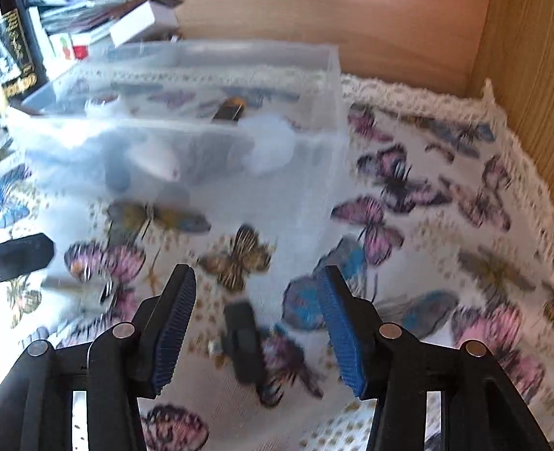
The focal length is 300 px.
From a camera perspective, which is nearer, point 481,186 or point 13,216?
point 13,216

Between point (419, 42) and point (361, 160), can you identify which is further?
point (419, 42)

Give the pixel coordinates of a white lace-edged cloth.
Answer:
(457,218)

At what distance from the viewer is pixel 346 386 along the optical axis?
0.12 metres

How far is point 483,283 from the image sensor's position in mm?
144

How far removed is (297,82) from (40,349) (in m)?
0.34

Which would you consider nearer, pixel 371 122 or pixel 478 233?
pixel 478 233

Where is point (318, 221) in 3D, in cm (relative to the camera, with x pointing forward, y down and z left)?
(18.4, -0.2, -2.5)

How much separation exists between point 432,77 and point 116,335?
444 mm

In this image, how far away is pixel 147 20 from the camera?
0.28 meters

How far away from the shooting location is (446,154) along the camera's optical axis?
0.25 metres

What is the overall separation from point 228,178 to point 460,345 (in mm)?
157

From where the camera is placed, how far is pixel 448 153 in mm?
254

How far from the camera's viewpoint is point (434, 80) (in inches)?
13.54

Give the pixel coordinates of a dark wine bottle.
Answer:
[4,22]

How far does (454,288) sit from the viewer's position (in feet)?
0.47

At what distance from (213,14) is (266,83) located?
0.475ft

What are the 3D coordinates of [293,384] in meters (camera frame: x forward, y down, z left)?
(0.130, 0.076, -0.009)

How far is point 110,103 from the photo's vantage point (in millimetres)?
227

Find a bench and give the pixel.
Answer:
(521, 38)
